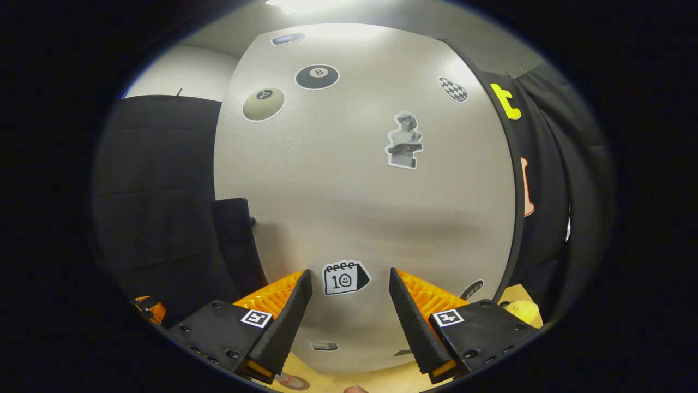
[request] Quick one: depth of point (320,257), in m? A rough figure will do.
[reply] 0.14 meters
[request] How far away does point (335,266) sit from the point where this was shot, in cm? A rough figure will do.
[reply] 14 centimeters
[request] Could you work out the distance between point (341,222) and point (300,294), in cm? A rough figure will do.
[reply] 7 centimeters
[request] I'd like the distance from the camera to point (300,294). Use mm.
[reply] 104 millimeters
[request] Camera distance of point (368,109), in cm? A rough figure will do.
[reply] 15 centimeters
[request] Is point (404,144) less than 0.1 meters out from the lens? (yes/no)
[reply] no
